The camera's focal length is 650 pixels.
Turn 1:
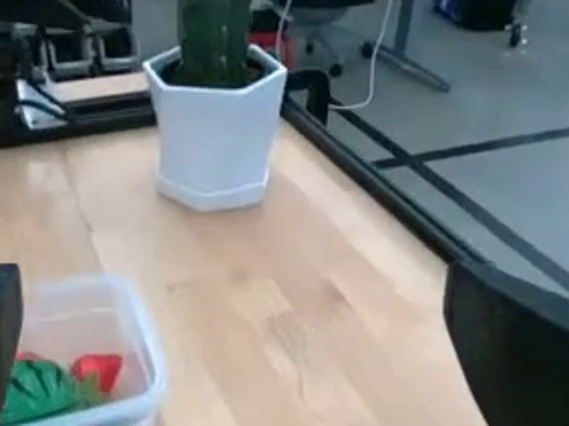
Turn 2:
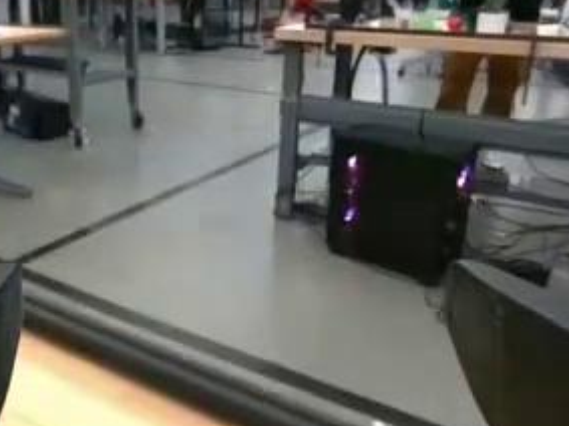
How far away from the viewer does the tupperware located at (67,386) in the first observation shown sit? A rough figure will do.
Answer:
roughly 403 millimeters
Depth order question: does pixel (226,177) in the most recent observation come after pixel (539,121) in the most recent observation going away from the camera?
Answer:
yep
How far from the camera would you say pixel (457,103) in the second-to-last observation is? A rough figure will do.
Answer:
roughly 3168 millimeters
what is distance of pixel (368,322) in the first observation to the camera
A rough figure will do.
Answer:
roughly 562 millimeters
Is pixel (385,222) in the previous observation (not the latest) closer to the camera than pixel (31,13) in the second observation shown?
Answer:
yep
